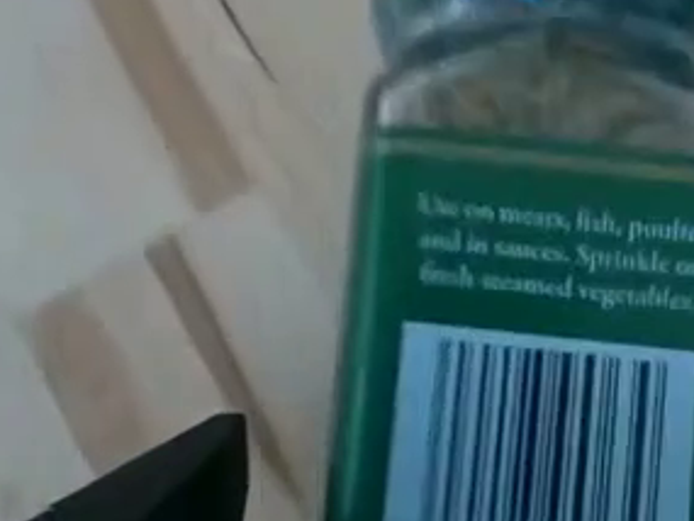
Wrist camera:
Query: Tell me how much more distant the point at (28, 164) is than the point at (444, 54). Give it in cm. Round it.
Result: 4 cm
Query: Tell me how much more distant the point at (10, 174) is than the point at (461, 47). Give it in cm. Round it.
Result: 4 cm
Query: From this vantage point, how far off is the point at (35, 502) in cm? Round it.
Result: 12 cm
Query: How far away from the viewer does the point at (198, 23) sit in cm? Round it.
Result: 13 cm
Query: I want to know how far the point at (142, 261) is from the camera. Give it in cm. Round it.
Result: 12 cm
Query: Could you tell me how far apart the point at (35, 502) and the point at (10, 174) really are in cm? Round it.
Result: 5 cm
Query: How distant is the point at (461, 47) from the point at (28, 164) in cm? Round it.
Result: 8 cm
